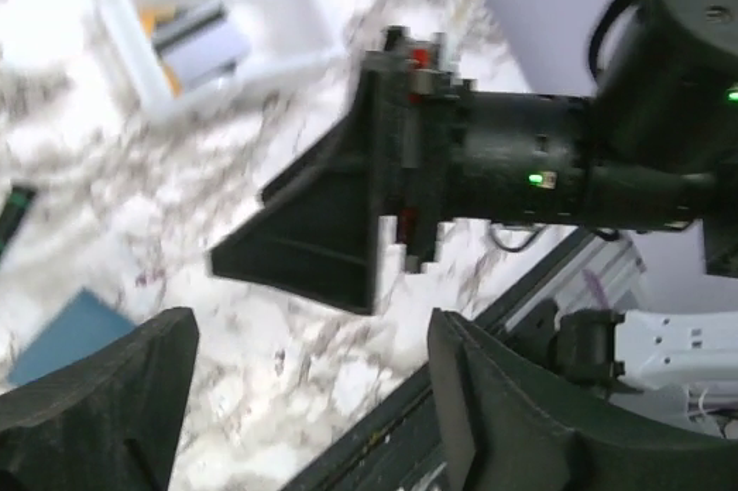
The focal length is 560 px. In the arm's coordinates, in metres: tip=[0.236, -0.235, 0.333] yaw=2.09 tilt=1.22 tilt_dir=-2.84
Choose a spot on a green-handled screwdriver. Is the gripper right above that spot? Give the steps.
Green-handled screwdriver: at (19, 201)
Spot straight below the gripper: (109, 381)
Offset right in the picture ≈ -0.079 m
Offset up in the picture ≈ 0.124 m
Picture right, in the arm's axes = (cos(yaw), sin(yaw)) = (cos(2.09), sin(2.09)) = (-0.496, 0.868)
Picture up, in the arm's axes = (-sin(yaw), cos(yaw)) = (-0.868, -0.496)
Move = offset right × picture right + offset up × picture up = -0.079 × (-0.496, 0.868) + 0.124 × (-0.868, -0.496) = (-0.068, -0.130) m
New position = tip + move = (0.236, -0.235) + (-0.068, -0.130) = (0.168, -0.365) m
Length of the move = √((-0.068)² + (-0.130)²) = 0.147 m
Lined up (within 0.02 m)? 0.147 ≥ 0.02, so no
